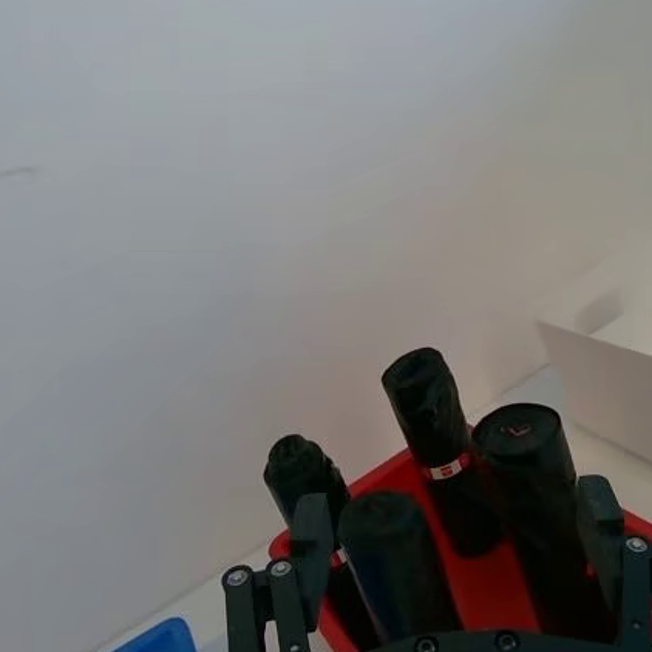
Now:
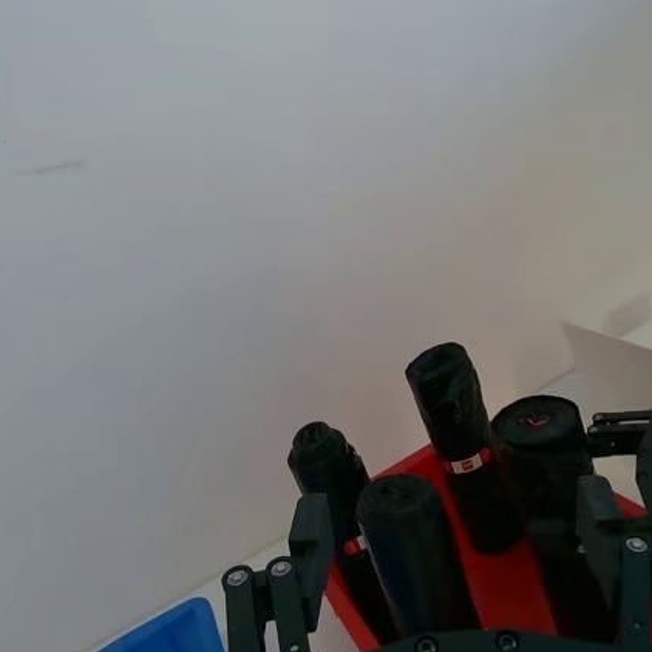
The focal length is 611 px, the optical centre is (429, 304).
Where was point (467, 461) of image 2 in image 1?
[446, 467]
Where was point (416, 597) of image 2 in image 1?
[402, 614]
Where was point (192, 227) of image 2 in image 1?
[154, 235]
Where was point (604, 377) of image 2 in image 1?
[579, 375]
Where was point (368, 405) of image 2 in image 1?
[342, 410]
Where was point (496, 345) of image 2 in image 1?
[470, 344]
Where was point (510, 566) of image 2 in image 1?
[491, 568]
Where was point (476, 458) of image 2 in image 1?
[455, 463]
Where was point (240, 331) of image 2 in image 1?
[208, 340]
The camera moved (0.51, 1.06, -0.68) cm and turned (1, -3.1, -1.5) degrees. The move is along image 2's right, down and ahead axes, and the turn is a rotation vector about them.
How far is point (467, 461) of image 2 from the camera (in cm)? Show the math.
Same point in image 1: (446, 467)
Lens distortion: small
With the camera's turn undone = (446, 467) rotated by (-1, 3.1, 1.5) degrees = (475, 480)
Shift in y = 480 − 461 = 19 px
Pixels from centre = 480 − 304 = 176 px
Depth = (focal length × move down − pixels from centre × move ahead) / shift = (611 × 1.06 − 176 × (-0.68)) / 19 = (647.66 − (-119.68)) / 19 = 767.34 / 19 = 40.4 cm
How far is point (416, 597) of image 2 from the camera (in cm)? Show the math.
Same point in image 1: (402, 614)
Lens distortion: small
With the camera's turn undone = (402, 614) rotated by (-1, 3.1, 1.5) degrees = (427, 627)
Shift in y = 627 − 597 = 30 px
Pixels from centre = 627 − 304 = 323 px
Depth = (focal length × move down − pixels from centre × move ahead) / shift = (611 × 1.06 − 323 × (-0.68)) / 30 = (647.66 − (-219.64)) / 30 = 867.3 / 30 = 28.9 cm
